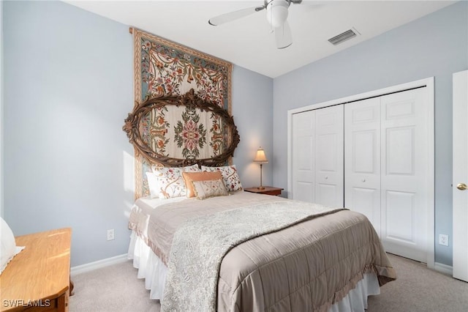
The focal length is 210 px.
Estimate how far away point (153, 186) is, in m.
2.395
